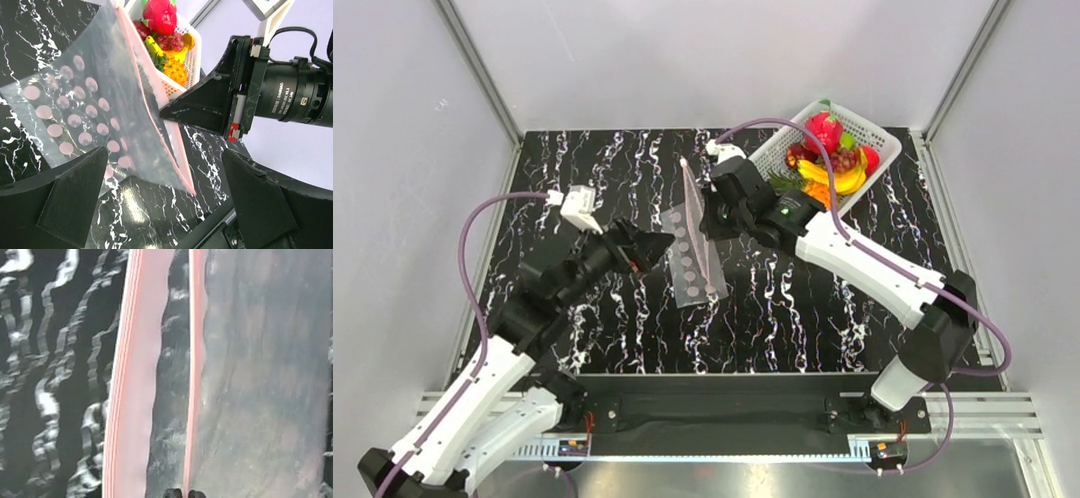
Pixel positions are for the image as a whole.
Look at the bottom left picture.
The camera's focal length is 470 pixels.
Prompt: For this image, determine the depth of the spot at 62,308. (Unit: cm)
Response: 42.8

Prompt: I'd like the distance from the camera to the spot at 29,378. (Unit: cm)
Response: 43.4

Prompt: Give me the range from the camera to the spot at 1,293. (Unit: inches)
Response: 17.8

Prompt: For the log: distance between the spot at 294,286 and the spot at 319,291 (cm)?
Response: 1.9

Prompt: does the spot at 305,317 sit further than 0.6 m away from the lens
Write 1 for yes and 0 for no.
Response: 0

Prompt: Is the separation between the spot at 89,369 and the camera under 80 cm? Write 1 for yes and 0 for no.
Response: 1

